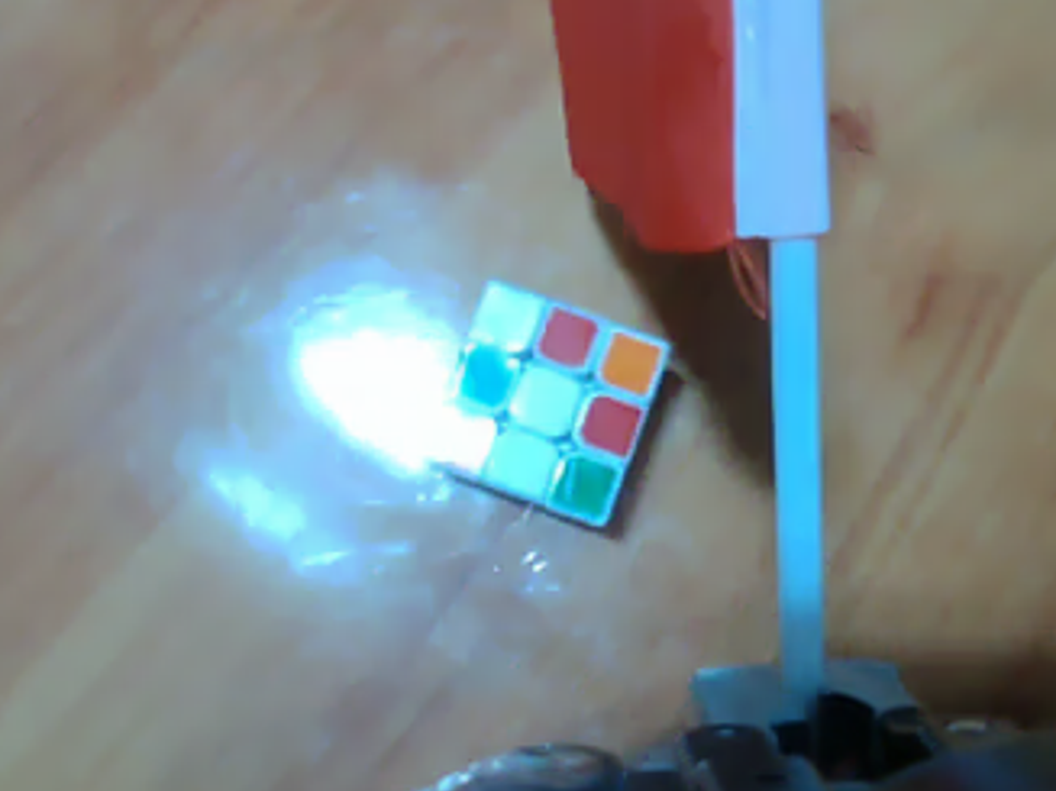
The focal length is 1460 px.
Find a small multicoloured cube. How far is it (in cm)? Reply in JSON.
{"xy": [560, 372], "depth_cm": 41.7}
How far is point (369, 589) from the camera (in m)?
0.456
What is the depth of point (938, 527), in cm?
45.8
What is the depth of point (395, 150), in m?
0.471
